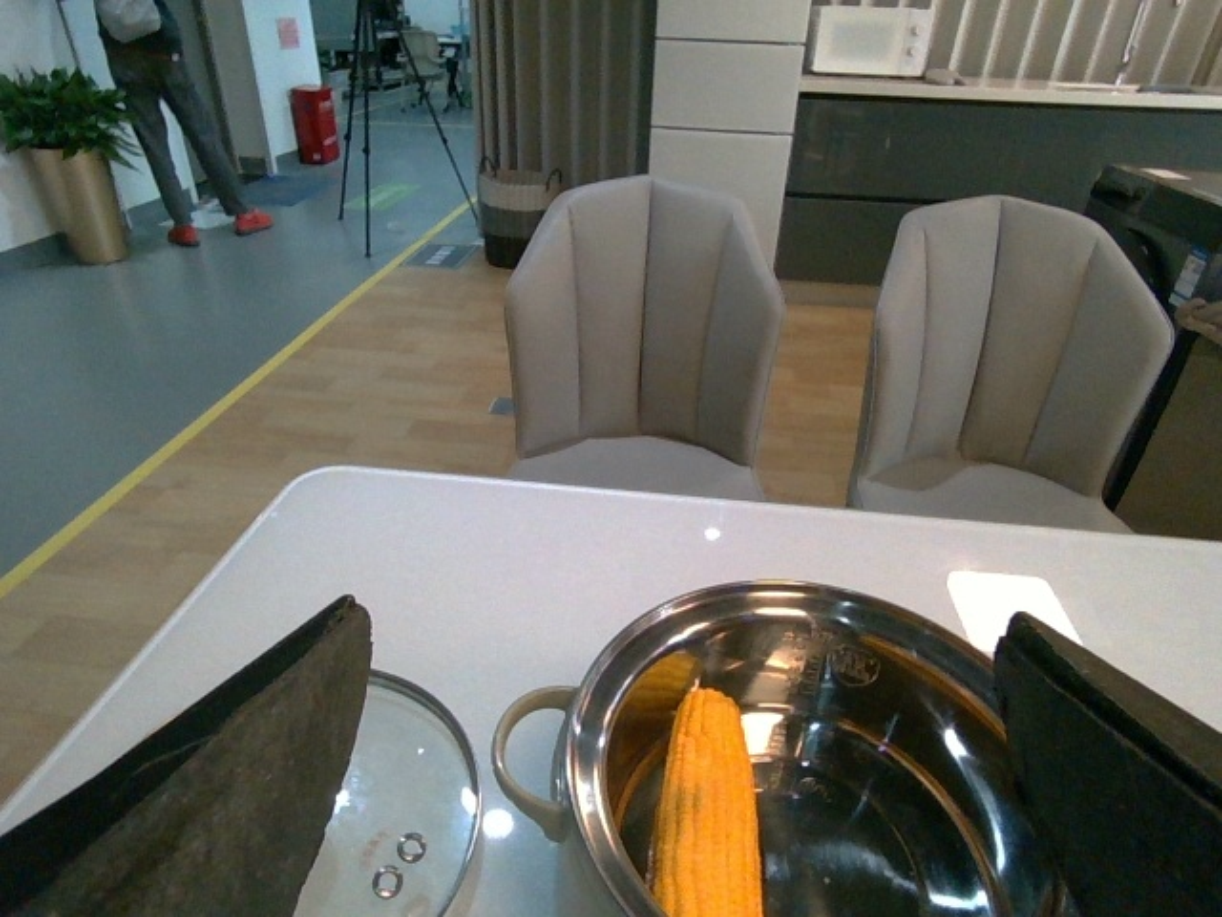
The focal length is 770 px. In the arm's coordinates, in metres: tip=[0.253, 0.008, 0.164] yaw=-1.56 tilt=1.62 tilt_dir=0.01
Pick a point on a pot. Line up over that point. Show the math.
Pot: pixel (888, 807)
Going straight down, the gripper lands: below the image
Error right in the image ≈ 0.159 m
Error up in the image ≈ 0.216 m
Image right, in the arm's axes = (cos(yaw), sin(yaw)) = (cos(-1.56), sin(-1.56)) = (0.011, -1.000)
Image up, in the arm's axes = (-sin(yaw), cos(yaw)) = (1.000, 0.011)
Move = error right × image right + error up × image up = 0.159 × (0.011, -1.000) + 0.216 × (1.000, 0.011) = (0.218, -0.157) m
New position = tip + move = (0.253, 0.008) + (0.218, -0.157) = (0.471, -0.149) m
Distance to move = √(0.218² + (-0.157)²) = 0.269 m
Lined up to begin with (within 0.02 m)? 0.269 ≥ 0.02, so no
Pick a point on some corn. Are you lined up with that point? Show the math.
Corn: pixel (707, 830)
Going straight down, the gripper lands: below the image
Error right in the image ≈ 0.042 m
Error up in the image ≈ 0.146 m
Image right, in the arm's axes = (cos(yaw), sin(yaw)) = (cos(-1.56), sin(-1.56)) = (0.011, -1.000)
Image up, in the arm's axes = (-sin(yaw), cos(yaw)) = (1.000, 0.011)
Move = error right × image right + error up × image up = 0.042 × (0.011, -1.000) + 0.146 × (1.000, 0.011) = (0.146, -0.040) m
New position = tip + move = (0.253, 0.008) + (0.146, -0.040) = (0.399, -0.032) m
Distance to move = √(0.146² + (-0.040)²) = 0.151 m
Lined up (within 0.02 m)? 0.151 ≥ 0.02, so no
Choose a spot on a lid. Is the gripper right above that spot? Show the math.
Lid: pixel (396, 851)
Going straight down, the gripper lands: below the image
Error right in the image ≈ -0.125 m
Error up in the image ≈ 0.215 m
Image right, in the arm's axes = (cos(yaw), sin(yaw)) = (cos(-1.56), sin(-1.56)) = (0.011, -1.000)
Image up, in the arm's axes = (-sin(yaw), cos(yaw)) = (1.000, 0.011)
Move = error right × image right + error up × image up = -0.125 × (0.011, -1.000) + 0.215 × (1.000, 0.011) = (0.214, 0.127) m
New position = tip + move = (0.253, 0.008) + (0.214, 0.127) = (0.467, 0.135) m
Distance to move = √(0.214² + 0.127²) = 0.249 m
Lined up (within 0.02 m)? 0.249 ≥ 0.02, so no
